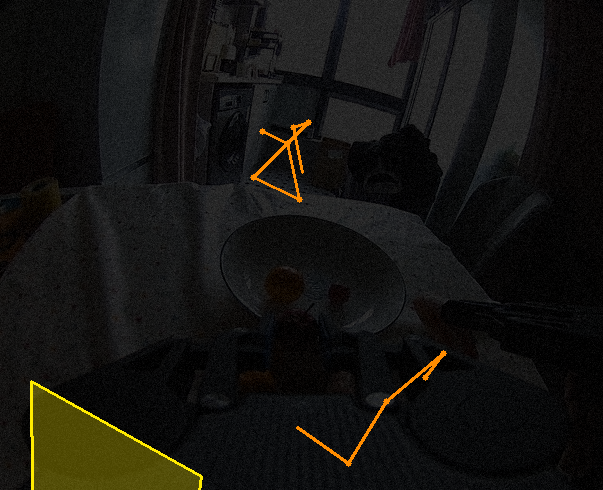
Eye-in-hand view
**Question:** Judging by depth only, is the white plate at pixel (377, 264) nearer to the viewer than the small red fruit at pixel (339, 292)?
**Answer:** no

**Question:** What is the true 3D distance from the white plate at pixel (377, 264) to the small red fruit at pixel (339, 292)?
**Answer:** about 8.0 centimeters

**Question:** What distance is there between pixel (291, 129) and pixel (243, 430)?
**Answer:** about 298.2 centimeters

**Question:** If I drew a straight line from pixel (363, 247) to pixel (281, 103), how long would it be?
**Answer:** about 271.8 centimeters

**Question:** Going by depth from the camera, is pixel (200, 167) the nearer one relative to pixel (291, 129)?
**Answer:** yes

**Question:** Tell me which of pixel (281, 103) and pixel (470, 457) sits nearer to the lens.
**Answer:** pixel (470, 457)

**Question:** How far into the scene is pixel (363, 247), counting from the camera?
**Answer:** about 36.6 centimeters

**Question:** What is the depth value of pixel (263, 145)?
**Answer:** about 260.1 centimeters

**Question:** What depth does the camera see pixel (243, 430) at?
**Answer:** about 4.9 centimeters

